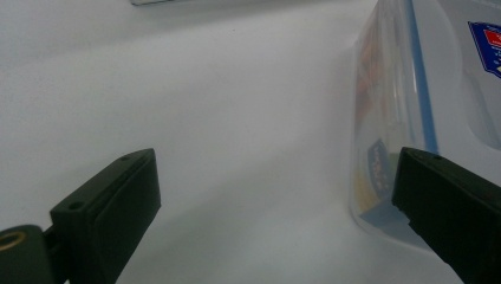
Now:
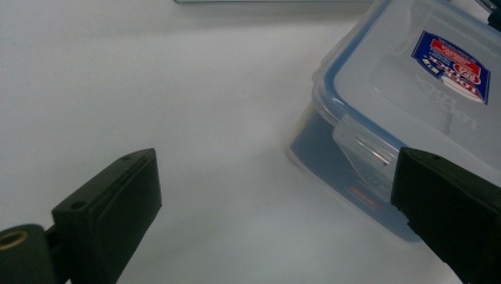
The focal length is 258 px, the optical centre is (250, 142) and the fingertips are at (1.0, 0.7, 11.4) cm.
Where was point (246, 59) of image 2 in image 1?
[216, 59]
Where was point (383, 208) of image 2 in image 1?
[387, 217]
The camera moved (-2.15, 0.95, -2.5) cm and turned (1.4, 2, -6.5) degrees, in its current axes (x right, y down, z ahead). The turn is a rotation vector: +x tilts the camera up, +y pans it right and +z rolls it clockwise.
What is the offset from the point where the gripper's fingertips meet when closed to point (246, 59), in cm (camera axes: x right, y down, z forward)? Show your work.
Same point in image 1: (216, 59)
Lens distortion: small
Without the rotation = (216, 59) rotated by (-1.4, -2, 6.5) degrees = (216, 62)
Shift in x = 216 - 246 = -30 px
Pixels from centre = 216 - 250 = -34 px
Depth = (focal length · move right - pixels from centre · move ahead) / shift = (258 · (-2.15) - (-34) · (-2.5)) / (-30) = (-554.7 - 85) / (-30) = -639.7 / (-30) = 21.3 cm
Right of the camera = (x - centre x) · depth / focal length = (246 - 250) · 21.3 / 258 = -0.3 cm
Down from the camera = (y - centre y) · depth / focal length = (59 - 142) · 21.3 / 258 = -6.9 cm
From the fingertips = (right, down, depth) - fingertips = (-0.3, -6.9, 21.3) - (1.0, 0.7, 11.4) = (-1.3, -7.6, 9.9) cm
If I closed now, would that point be between the fingertips? no
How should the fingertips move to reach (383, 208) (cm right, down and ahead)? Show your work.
Same point in image 1: (387, 217)
Lens distortion: small
Without the rotation = (387, 217) rotated by (-1.4, -2, 6.5) degrees = (367, 237)
Shift in y = 237 - 208 = 29 px
Pixels from centre = 237 - 142 = 95 px
Depth = (focal length · move down - pixels from centre · move ahead) / shift = (258 · 0.95 - 95 · (-2.5)) / 29 = (245.1 - (-237.5)) / 29 = 482.6 / 29 = 16.6 cm
Right of the camera ≈ 8.6 cm
Down from the camera ≈ 4.4 cm
From the fingertips = (right, down, depth) - fingertips = (8.6, 4.4, 16.6) - (1.0, 0.7, 11.4) = (7.6, 3.7, 5.2) cm
If I closed now, would that point be between the fingertips? no
